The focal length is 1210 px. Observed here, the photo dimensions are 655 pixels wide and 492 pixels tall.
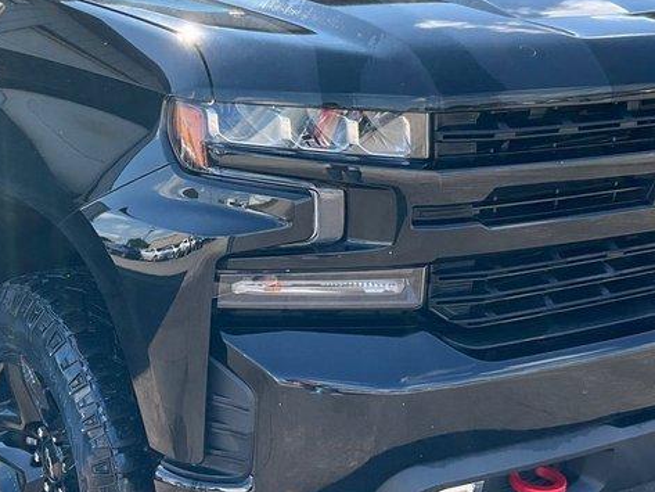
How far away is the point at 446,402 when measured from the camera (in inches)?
84.8

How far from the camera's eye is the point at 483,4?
2.51 metres

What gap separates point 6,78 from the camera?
2616 millimetres

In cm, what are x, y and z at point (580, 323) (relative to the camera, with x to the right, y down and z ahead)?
(49, 15, 238)

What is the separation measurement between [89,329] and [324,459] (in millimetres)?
631

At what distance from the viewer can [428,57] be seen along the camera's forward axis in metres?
2.18

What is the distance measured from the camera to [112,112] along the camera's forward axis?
230 centimetres

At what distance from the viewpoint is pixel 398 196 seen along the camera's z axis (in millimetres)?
2138

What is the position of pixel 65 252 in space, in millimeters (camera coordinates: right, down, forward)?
(-598, 16, 2727)

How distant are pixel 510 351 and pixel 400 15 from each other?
678mm

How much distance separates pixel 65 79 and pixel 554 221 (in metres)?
1.01

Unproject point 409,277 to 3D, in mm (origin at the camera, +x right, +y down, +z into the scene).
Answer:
(145, 57, 2171)

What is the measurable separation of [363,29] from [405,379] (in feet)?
2.15

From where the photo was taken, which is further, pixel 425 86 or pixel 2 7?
pixel 2 7

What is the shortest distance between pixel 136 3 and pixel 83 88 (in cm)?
22

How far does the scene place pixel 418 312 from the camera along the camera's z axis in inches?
86.8

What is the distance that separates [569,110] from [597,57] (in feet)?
0.41

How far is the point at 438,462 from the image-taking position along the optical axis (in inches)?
86.5

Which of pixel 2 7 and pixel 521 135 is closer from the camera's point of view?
pixel 521 135

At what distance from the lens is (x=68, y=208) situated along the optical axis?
7.75 feet

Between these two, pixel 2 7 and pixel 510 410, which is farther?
pixel 2 7
